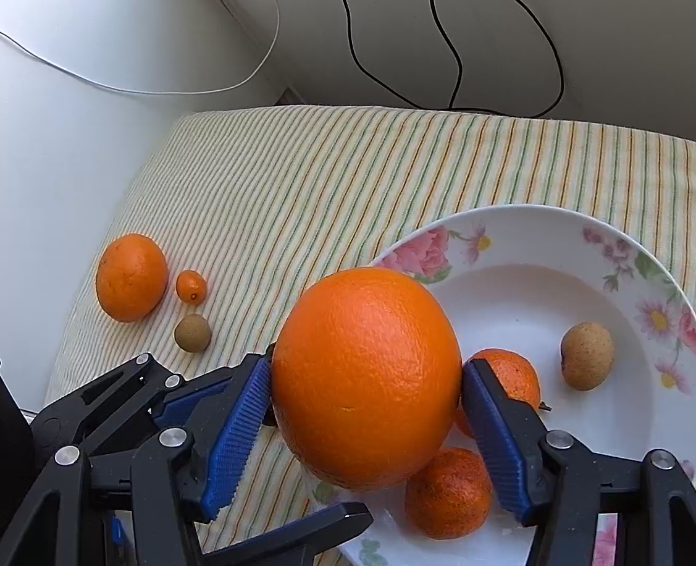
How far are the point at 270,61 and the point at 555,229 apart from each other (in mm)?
502

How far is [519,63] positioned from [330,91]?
27.0 centimetres

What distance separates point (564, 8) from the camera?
0.749 ft

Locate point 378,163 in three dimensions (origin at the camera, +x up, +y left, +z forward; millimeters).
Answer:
(78, -20, 240)

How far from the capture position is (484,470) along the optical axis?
0.123m

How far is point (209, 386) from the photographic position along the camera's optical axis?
13.4 cm

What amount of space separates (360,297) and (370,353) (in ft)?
0.057

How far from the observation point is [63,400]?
0.444 ft

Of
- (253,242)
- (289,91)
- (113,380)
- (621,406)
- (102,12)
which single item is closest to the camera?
(621,406)

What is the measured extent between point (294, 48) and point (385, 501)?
0.500 m

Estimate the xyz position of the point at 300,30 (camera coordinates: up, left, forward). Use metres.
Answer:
(0.308, 0.061, 0.390)

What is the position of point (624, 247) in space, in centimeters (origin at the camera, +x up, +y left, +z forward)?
(1.3, -11.2, 12.5)

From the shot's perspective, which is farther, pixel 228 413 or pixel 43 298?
pixel 43 298

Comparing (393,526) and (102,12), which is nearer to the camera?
(393,526)

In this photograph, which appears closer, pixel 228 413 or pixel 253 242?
pixel 228 413

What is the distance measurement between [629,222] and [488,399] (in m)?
0.136

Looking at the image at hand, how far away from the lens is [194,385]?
136 millimetres

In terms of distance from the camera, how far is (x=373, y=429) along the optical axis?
9.7 cm

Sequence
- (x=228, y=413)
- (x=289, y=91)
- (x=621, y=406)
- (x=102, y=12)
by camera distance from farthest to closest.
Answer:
(x=289, y=91), (x=102, y=12), (x=621, y=406), (x=228, y=413)

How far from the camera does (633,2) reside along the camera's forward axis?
17.8 cm

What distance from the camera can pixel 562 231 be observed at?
0.466 feet

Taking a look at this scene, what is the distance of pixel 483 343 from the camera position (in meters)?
0.164

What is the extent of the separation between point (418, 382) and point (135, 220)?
0.372 metres
